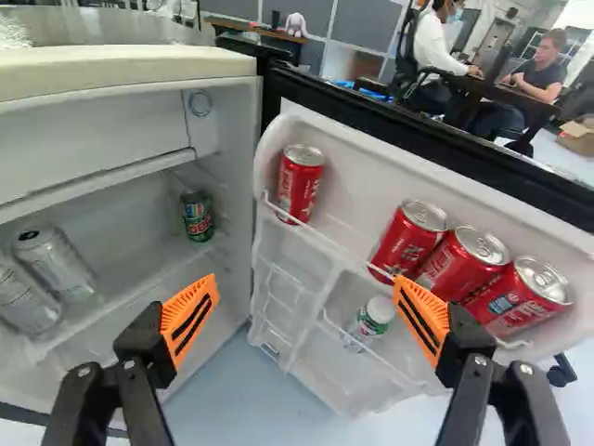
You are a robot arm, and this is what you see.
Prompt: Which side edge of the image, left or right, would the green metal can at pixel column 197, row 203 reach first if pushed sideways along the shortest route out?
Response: left

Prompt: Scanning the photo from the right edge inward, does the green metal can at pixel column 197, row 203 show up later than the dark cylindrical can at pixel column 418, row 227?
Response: yes

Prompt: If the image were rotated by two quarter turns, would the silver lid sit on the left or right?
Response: left

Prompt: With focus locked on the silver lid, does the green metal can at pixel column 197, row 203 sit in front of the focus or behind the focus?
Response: behind the focus

